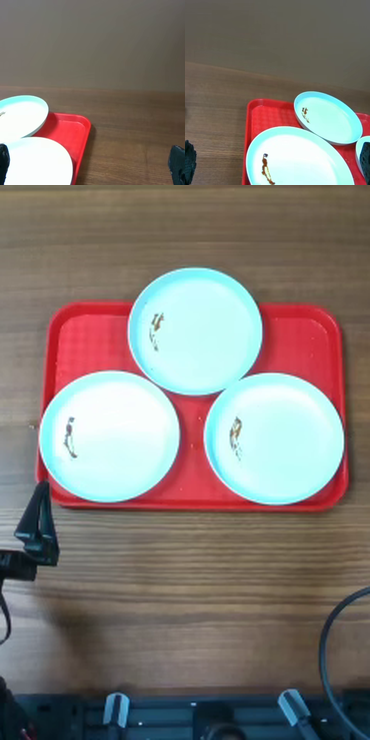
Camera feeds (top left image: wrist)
Input: Is the back plate seen at <10, 119> less than 20 cm away from the gripper tips or not? Answer yes or no.
Output: no
